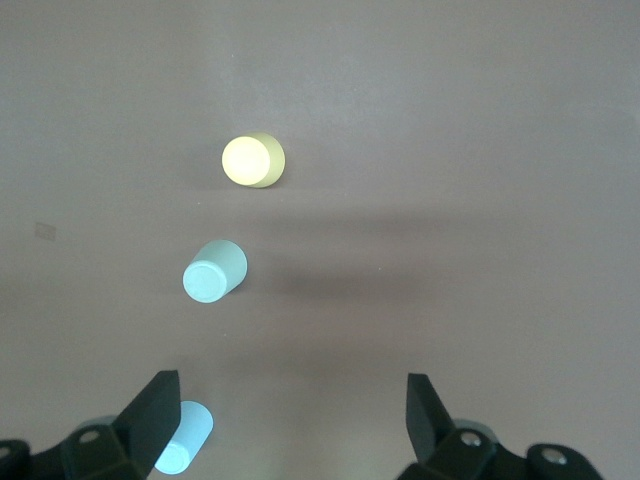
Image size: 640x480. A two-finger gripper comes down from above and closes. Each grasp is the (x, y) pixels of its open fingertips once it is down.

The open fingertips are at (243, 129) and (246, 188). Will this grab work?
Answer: Yes

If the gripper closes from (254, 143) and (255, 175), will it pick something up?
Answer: No

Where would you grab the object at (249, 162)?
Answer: [[252, 127], [257, 190]]

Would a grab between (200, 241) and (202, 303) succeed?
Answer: Yes

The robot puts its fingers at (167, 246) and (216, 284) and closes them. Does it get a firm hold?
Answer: No

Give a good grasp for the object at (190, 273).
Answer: [[191, 249], [237, 293]]

